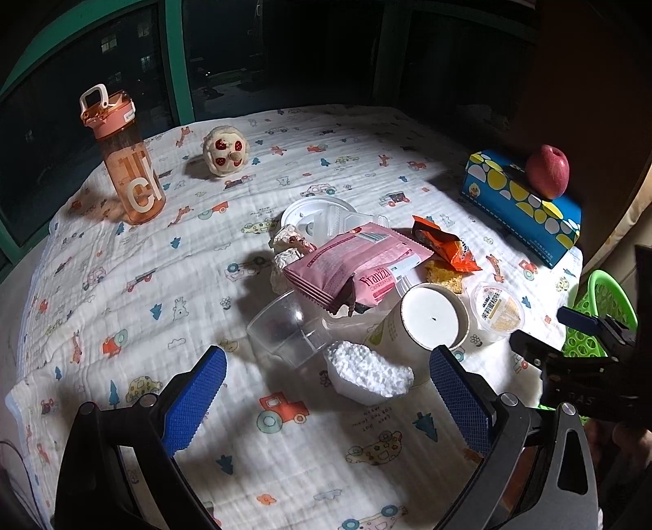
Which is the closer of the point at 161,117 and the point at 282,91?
the point at 161,117

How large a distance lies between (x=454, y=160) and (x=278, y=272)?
49.4cm

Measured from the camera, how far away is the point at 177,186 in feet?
1.236

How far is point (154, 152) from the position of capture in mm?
410

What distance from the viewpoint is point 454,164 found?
466 mm

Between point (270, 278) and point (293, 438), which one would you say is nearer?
point (293, 438)

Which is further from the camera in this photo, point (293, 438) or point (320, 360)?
point (320, 360)

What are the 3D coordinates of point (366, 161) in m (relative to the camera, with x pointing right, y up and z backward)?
(0.077, 0.219, -0.435)

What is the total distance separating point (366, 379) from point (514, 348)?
0.405 feet

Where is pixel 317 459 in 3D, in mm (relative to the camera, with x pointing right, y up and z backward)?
(-6, -147, -164)

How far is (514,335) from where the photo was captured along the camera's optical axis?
0.501 feet

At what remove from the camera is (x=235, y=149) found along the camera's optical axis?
1.159 feet

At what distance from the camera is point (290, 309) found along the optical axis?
0.610 feet

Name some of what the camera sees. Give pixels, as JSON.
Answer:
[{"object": "clear cup", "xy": [287, 328]}]

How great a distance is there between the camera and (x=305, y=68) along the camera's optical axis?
0.494 metres

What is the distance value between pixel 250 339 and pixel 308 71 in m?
0.672

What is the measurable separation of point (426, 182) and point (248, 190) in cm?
30.6

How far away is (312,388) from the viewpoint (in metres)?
0.202
